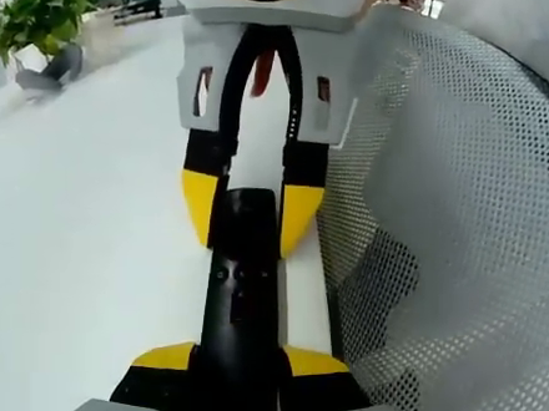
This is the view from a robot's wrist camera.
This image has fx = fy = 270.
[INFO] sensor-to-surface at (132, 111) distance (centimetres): 28.4
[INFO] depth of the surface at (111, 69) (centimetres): 43.0
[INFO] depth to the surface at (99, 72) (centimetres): 42.3
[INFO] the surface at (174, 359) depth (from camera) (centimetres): 8.2
